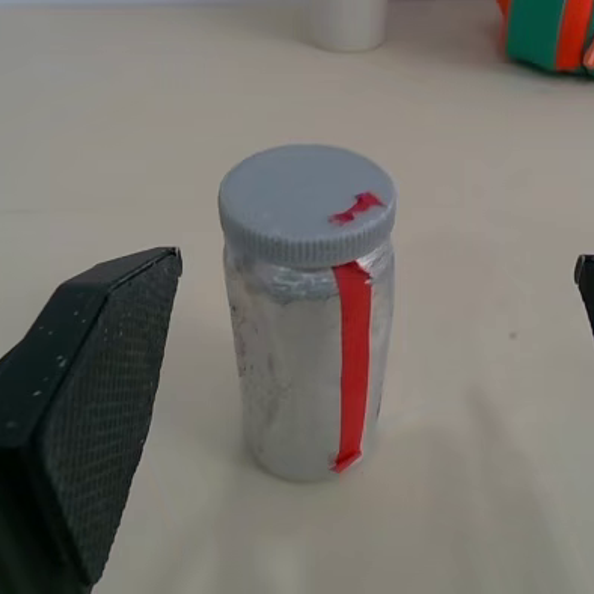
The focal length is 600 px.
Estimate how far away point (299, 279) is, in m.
0.144
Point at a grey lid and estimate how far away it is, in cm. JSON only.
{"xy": [284, 198], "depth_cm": 14.8}
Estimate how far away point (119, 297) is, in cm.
7.6
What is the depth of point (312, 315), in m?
0.149
